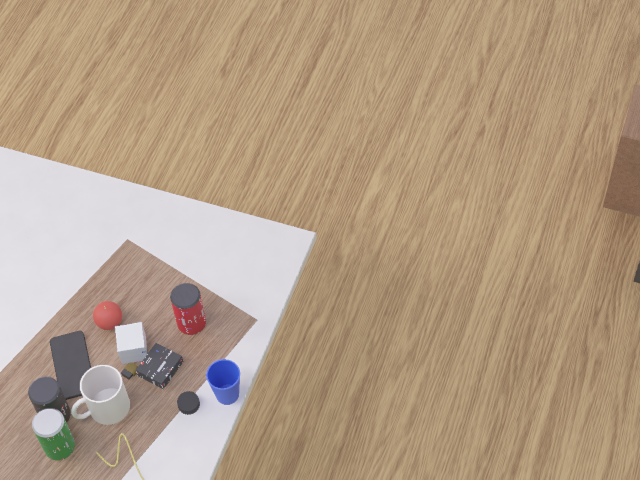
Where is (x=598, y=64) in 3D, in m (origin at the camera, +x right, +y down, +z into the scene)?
(0.905, -0.570, 4.097)

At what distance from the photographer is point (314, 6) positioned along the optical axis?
14.075ft

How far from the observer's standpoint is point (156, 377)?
273.4 centimetres

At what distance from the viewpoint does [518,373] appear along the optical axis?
3480mm

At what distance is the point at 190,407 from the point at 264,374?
81.6 cm

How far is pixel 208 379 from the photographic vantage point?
265.8 cm

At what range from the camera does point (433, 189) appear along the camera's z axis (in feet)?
12.60

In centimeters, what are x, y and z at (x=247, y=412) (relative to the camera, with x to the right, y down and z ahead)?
(-19.8, 47.1, 344.4)

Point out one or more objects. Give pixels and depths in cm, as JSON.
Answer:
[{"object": "cup", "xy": [224, 380], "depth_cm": 273.3}]

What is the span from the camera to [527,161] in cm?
388.8

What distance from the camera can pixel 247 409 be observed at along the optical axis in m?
3.45

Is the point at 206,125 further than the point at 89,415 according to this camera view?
Yes

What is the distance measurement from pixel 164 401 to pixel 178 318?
183mm

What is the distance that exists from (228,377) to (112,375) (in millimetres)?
248

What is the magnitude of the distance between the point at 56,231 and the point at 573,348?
4.812ft

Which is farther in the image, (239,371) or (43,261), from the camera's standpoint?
(43,261)

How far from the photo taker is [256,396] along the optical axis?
3.47m

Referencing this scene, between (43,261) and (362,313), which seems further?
(362,313)
